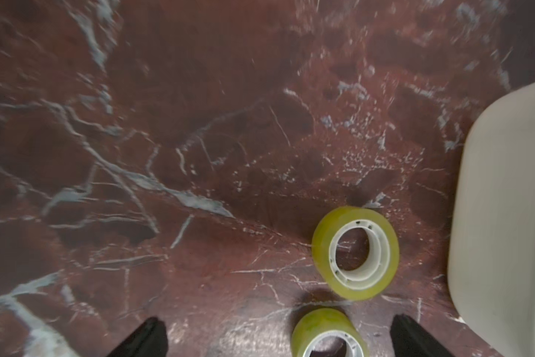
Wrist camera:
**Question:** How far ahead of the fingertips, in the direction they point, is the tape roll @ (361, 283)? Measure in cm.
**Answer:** 4.0

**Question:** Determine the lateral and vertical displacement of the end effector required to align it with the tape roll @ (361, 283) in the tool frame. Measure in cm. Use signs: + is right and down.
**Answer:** 4.6, 2.1

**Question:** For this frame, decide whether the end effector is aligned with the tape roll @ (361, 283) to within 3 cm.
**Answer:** no

